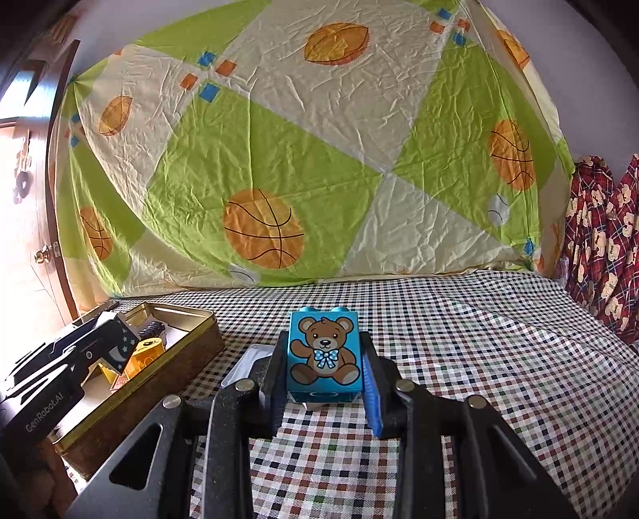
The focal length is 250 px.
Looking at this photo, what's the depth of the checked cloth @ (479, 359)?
approximately 9.0 in

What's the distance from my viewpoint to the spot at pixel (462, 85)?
approximately 13.0 in

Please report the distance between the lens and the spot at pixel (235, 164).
approximately 16.1 in

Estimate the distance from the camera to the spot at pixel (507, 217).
approximately 15.9 in

